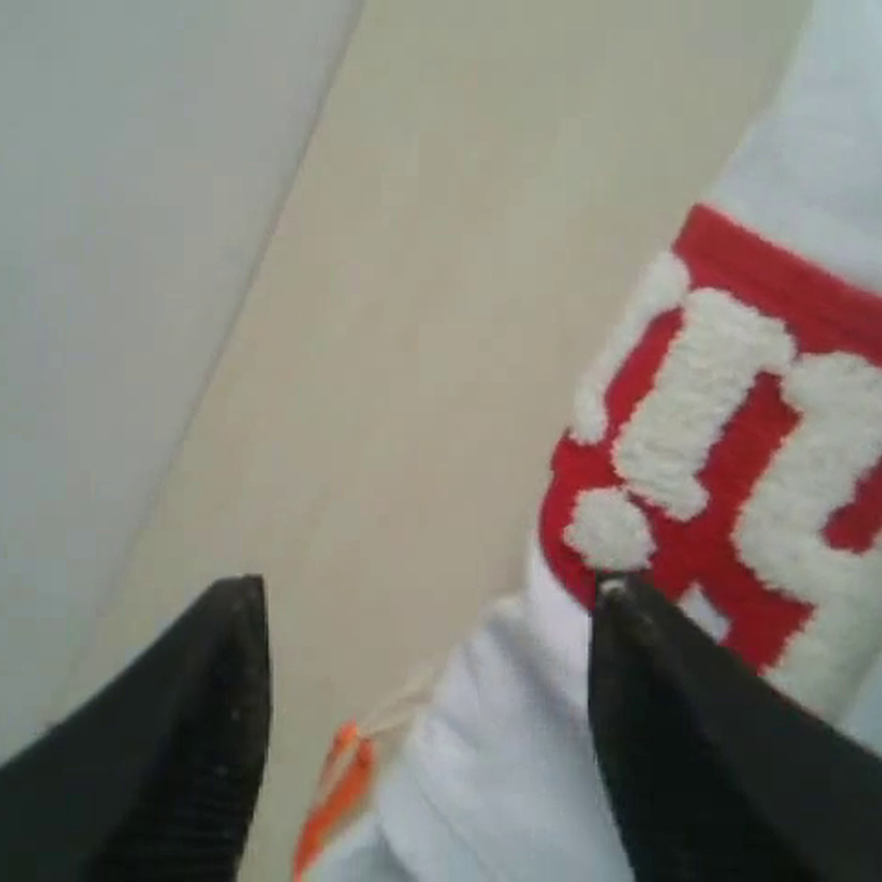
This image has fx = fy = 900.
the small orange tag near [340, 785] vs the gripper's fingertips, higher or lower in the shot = lower
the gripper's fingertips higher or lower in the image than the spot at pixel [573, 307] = lower
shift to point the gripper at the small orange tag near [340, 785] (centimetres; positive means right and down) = [-2.8, 17.2]
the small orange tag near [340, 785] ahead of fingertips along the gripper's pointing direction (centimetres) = 15.6
